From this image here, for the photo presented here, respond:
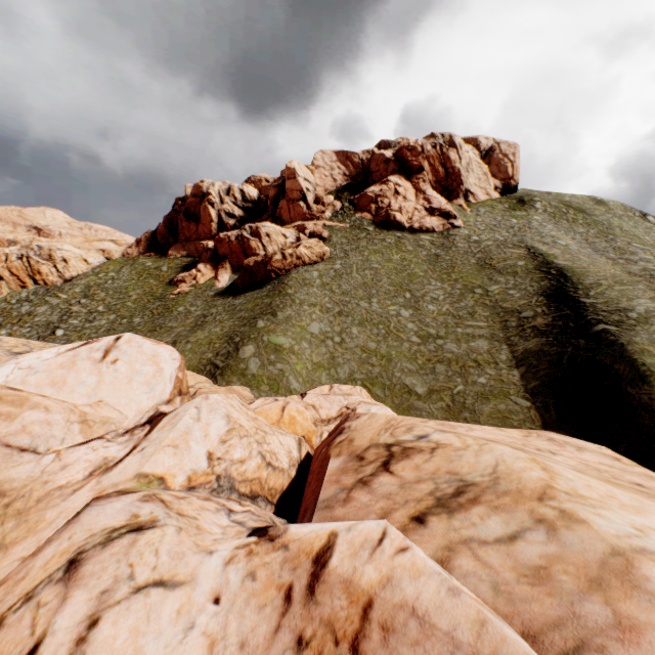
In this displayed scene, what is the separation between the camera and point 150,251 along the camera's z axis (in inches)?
2069

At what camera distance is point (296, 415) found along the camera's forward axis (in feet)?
48.9

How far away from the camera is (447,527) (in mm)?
5148

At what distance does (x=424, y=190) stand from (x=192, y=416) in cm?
5001

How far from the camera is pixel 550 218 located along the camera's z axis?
49875mm

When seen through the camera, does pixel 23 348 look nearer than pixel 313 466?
No

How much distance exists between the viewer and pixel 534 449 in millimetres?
8844

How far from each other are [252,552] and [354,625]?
1.78 metres

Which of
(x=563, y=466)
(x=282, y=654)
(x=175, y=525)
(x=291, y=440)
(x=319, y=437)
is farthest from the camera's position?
(x=319, y=437)

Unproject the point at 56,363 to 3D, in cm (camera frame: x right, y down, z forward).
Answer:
(-864, 116, 1045)

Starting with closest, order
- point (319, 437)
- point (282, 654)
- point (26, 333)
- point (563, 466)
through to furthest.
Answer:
point (282, 654), point (563, 466), point (319, 437), point (26, 333)

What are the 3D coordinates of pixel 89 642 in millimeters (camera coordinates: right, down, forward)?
(-2818, 3727, 3879)

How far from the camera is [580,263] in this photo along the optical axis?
32.8m

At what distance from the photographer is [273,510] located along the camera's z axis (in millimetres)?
8781

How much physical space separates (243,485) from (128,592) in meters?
3.88

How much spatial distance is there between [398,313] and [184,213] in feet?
134

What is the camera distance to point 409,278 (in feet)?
119

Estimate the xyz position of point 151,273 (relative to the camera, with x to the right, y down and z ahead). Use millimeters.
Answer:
(-25206, -7716, 47031)

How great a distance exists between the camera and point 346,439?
382 inches

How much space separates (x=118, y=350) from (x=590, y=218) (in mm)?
64230

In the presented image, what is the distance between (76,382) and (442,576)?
36.5 ft
